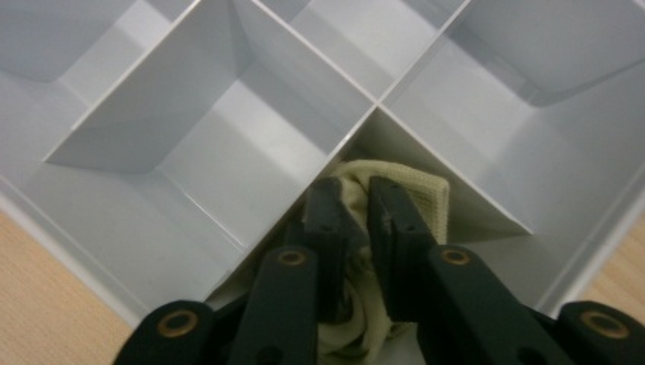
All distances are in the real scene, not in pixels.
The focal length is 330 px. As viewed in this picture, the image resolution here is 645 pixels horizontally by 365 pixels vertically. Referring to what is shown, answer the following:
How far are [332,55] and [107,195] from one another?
0.110 m

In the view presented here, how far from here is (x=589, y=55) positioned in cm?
12.6

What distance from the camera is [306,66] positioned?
112 mm

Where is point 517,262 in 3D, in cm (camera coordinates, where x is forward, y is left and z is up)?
(9.4, -5.6, -2.3)

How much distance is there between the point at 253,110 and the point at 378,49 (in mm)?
66

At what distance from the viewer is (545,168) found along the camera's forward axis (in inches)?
4.70

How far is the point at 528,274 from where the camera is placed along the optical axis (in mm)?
87

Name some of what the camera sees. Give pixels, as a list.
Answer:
- cream cloth (432, 198)

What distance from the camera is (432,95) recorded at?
0.509 feet

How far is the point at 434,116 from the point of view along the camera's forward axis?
15.4cm

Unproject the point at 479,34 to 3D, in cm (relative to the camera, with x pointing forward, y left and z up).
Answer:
(15.4, -7.4, 6.9)

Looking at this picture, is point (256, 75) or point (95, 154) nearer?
point (95, 154)

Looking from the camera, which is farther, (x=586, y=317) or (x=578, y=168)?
(x=578, y=168)

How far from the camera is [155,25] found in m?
0.155

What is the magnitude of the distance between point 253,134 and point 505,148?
0.117 m

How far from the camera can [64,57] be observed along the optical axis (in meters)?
0.146

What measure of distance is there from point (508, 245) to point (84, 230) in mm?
120

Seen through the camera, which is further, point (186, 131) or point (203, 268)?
point (186, 131)
